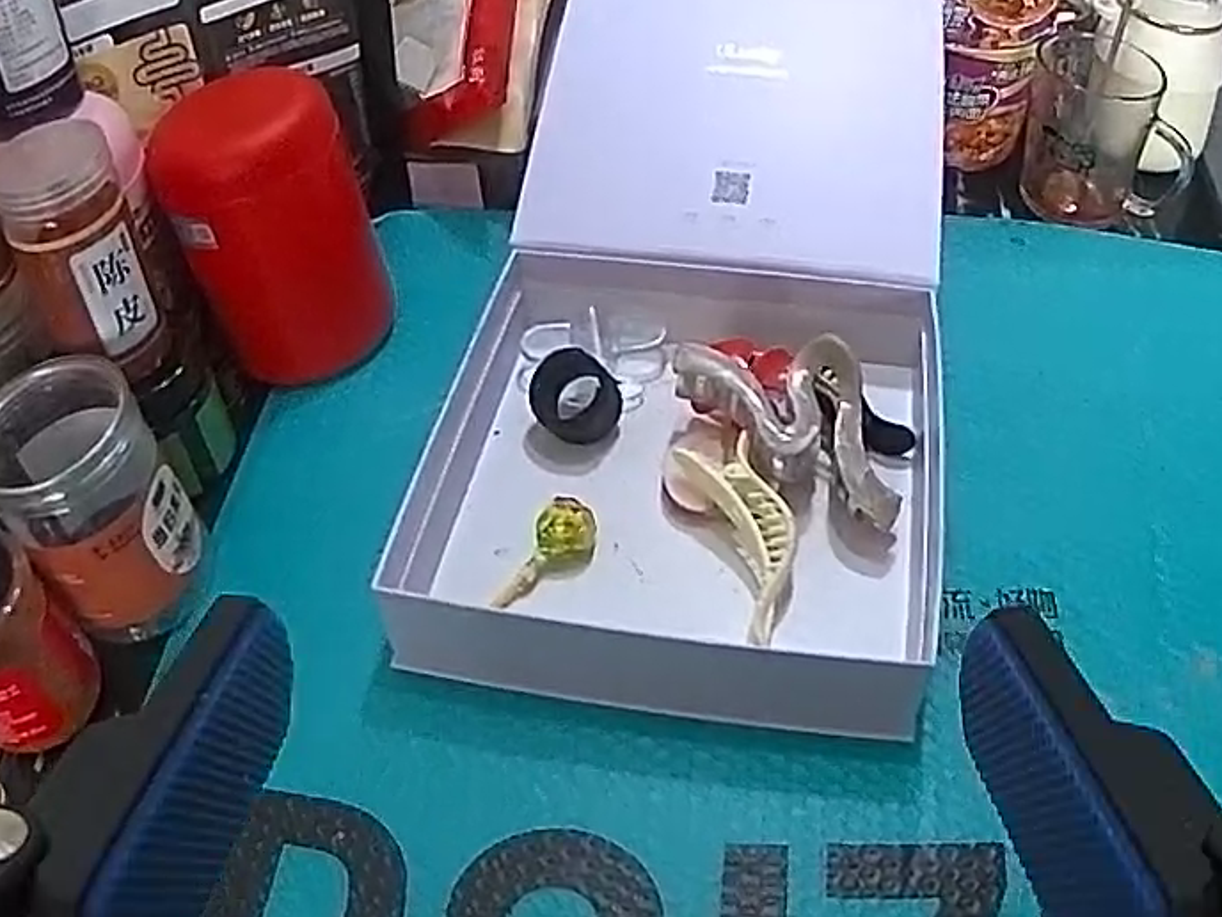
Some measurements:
- Is the red canister's width bigger than 5.8 centimeters? Reply YES or NO.
- YES
- Need the red canister's length.
- 16.8 centimeters
- How far from the camera would you say the yellow lollipop is?
- 47.3 centimeters
